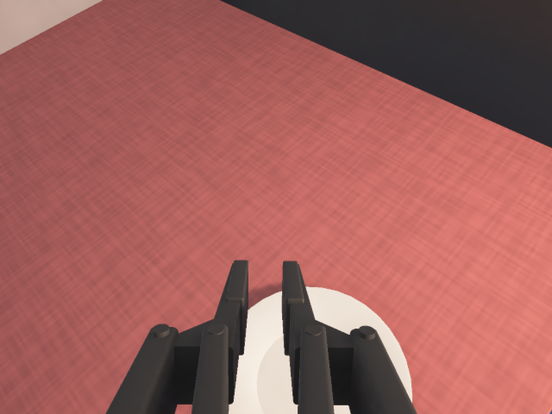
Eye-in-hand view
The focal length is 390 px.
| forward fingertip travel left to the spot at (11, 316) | 21 cm |
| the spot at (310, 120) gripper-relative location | Right 6 cm, then up 4 cm, then forward 38 cm |
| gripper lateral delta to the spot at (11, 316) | Left 26 cm |
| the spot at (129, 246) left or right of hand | Left |
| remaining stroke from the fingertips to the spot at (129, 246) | 26 cm |
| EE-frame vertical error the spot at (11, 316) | Down 14 cm |
